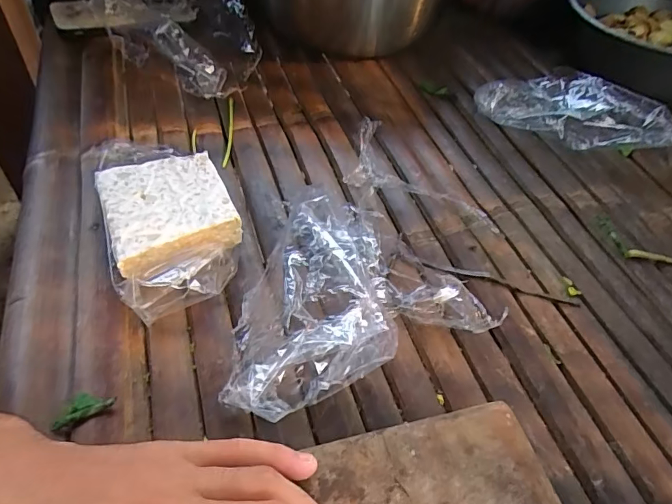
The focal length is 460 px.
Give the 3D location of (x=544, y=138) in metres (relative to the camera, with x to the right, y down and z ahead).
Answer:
(0.224, -0.123, 0.486)

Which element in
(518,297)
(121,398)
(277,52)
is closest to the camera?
(121,398)

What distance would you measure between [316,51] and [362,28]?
2.61 inches

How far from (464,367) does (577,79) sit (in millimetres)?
353

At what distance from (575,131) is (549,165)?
0.163ft

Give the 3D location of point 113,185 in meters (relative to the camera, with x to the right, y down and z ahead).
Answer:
(-0.173, -0.053, 0.356)

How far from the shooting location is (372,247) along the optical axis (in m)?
0.372

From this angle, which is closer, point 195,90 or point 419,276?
point 419,276

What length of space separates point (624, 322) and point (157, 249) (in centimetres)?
35.7

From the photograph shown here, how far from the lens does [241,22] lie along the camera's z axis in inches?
21.16

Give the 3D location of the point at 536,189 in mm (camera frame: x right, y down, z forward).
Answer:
(197, -62, 445)

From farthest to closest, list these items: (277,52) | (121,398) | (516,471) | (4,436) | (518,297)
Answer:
(277,52), (518,297), (121,398), (516,471), (4,436)

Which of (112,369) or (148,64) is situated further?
(148,64)

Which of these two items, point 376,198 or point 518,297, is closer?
point 518,297

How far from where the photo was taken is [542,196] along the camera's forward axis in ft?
1.446

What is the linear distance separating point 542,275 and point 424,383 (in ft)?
0.480

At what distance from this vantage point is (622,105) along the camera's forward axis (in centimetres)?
45.4

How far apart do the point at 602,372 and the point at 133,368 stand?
1.059 feet

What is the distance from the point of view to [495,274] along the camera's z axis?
0.369 meters

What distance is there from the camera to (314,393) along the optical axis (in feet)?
0.956

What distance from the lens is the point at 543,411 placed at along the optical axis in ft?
0.999

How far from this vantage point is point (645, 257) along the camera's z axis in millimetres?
393

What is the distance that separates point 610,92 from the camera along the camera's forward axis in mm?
465
